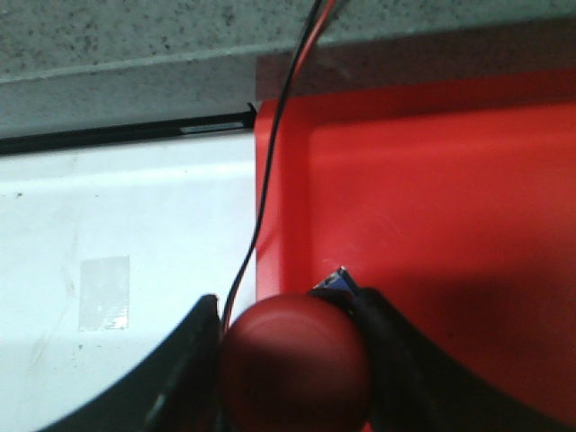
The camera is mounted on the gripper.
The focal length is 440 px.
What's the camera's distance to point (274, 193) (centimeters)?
about 21.8 centimeters
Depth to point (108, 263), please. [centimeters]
about 26.0 centimeters
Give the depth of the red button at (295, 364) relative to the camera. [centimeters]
about 8.9 centimeters
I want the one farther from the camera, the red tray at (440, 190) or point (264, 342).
the red tray at (440, 190)
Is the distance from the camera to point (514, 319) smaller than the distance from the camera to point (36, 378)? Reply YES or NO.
YES
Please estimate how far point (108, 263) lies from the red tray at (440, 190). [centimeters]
about 19.1 centimeters
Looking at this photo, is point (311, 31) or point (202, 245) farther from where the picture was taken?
point (202, 245)
